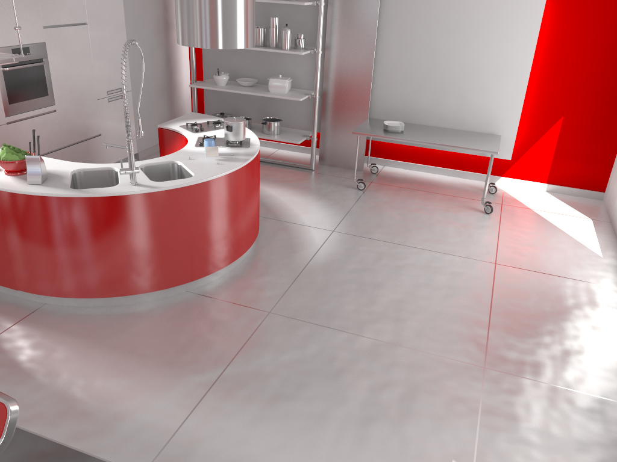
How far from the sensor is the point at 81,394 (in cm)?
303

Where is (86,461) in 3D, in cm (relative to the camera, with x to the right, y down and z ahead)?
(-109, 113, 263)

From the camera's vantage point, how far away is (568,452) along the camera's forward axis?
9.26ft

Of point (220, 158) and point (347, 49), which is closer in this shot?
point (220, 158)

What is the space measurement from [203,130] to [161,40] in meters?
2.54

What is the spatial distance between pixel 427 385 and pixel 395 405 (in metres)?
0.28

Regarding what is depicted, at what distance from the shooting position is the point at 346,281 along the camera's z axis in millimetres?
4294

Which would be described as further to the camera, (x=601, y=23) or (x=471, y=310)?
(x=601, y=23)

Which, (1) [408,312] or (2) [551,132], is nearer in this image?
(1) [408,312]

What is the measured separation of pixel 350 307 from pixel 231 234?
1.09 metres

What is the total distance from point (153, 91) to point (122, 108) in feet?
2.10

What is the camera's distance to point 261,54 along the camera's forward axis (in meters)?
6.69

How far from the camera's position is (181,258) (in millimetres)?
3866

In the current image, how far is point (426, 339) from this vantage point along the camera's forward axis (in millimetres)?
3651

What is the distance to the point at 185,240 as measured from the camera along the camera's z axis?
3.84 m

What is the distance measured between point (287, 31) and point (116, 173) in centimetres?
297

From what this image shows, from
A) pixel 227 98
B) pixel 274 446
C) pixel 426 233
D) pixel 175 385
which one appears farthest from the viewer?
pixel 227 98

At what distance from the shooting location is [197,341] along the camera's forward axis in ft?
11.5

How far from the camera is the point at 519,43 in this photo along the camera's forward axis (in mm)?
5646

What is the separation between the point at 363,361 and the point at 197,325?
3.82 ft

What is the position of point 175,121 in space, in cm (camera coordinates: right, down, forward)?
(-128, -106, 514)

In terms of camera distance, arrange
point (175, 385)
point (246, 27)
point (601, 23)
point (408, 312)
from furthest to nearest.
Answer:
point (601, 23) → point (246, 27) → point (408, 312) → point (175, 385)

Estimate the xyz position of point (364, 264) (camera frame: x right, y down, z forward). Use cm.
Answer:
(48, 29, 456)
